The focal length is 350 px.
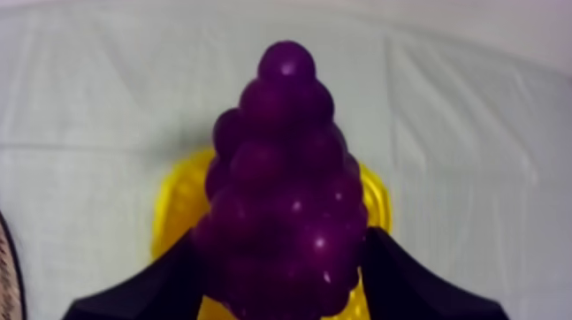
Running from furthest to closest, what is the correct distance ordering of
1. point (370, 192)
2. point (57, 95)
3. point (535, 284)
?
1. point (535, 284)
2. point (57, 95)
3. point (370, 192)

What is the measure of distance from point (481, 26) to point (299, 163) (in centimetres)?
43.9

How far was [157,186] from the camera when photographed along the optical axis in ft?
1.105

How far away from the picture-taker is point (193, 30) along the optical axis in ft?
1.223

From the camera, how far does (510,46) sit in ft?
1.399

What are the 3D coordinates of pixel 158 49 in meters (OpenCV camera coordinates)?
(-0.147, -0.127, 0.362)

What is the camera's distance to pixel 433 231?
0.376 meters

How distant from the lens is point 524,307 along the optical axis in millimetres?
380

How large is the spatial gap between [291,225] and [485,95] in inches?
17.53

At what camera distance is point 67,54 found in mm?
344

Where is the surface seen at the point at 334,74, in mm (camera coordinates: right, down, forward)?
(56, -99, 390)

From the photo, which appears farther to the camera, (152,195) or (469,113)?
(469,113)

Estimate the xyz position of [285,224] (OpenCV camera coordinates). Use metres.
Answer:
(0.000, 0.019, 0.101)

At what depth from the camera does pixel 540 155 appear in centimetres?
42.7

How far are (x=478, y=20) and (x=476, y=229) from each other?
0.280 metres

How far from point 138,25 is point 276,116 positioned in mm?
345

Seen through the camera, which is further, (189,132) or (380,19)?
(380,19)

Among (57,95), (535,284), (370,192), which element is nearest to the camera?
(370,192)

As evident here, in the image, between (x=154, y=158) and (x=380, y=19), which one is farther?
(x=380, y=19)

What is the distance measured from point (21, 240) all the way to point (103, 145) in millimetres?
154

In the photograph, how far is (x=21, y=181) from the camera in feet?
1.019

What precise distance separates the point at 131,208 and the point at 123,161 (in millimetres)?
50

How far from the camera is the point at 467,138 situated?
40.6 centimetres
